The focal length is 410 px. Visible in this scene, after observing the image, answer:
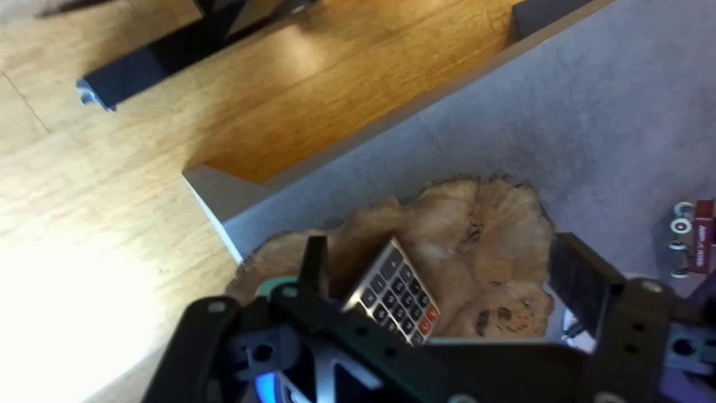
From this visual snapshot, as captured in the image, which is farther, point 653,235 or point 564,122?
point 653,235

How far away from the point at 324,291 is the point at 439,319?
26.0 centimetres

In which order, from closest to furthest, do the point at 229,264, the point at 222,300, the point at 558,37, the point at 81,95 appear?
the point at 222,300
the point at 558,37
the point at 81,95
the point at 229,264

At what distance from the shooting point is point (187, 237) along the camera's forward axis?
3.234 ft

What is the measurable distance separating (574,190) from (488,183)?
0.183 meters

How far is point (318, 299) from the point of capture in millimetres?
114

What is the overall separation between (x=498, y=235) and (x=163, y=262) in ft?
2.802

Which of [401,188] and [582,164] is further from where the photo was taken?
[582,164]

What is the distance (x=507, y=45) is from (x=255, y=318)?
1.411 m

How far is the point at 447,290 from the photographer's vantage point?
0.378 m

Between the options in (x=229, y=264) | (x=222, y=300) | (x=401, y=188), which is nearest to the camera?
(x=222, y=300)

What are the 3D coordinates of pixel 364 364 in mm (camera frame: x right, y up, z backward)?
(1, -32, -83)

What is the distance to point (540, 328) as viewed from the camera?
389 mm

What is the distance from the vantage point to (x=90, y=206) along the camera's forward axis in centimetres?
89.2

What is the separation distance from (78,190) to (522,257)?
0.907m

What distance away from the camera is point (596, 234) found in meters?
0.494

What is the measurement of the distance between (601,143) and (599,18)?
136 millimetres

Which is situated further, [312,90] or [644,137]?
[312,90]

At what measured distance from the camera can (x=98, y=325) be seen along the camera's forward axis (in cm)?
93.6

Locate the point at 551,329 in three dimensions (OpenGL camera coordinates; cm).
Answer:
(22.2, -14.7, -48.0)

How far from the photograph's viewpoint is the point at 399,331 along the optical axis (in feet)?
1.079

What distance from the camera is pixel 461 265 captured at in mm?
376

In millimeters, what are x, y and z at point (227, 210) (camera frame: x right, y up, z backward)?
(-109, -5, -337)
